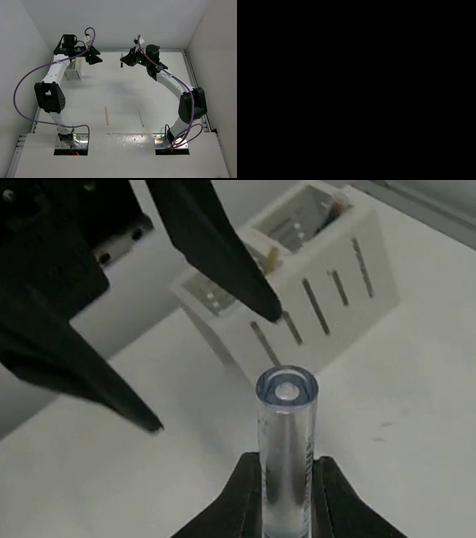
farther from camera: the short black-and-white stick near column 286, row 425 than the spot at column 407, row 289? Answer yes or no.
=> no
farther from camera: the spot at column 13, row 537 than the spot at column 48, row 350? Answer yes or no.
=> yes
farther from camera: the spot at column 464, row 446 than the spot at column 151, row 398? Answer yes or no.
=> no
